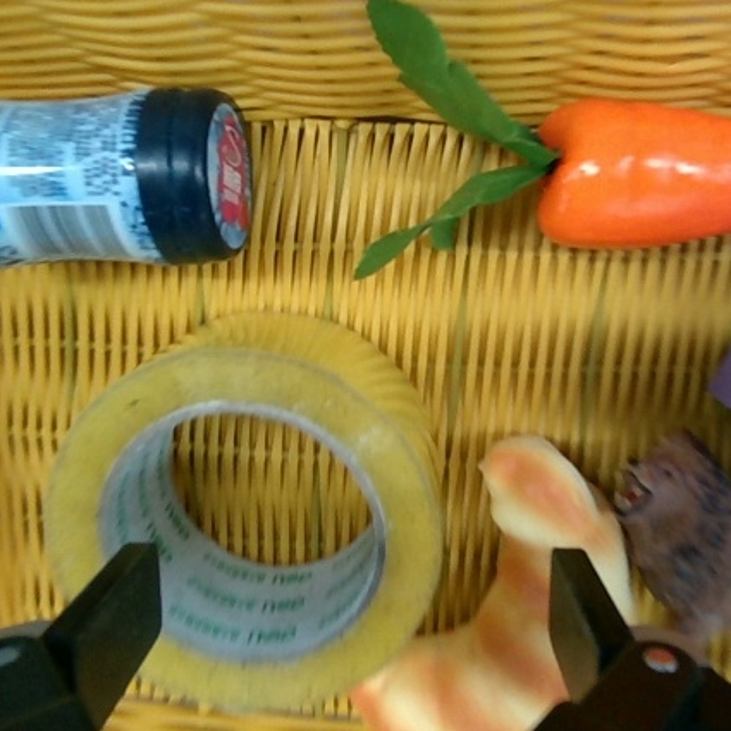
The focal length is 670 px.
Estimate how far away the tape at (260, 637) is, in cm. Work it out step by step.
Real size ~ 10.9 cm
Edges: (132, 373), (393, 656)
Size in pixels = sqrt((393 - 132)**2 + (656 - 373)**2) = 385 px
Depth = focal length * real size / size in pixels = 670 * 10.9 / 385 = 19.0 cm
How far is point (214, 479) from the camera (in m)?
0.233
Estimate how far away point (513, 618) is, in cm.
20.7
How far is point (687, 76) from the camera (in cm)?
17.5
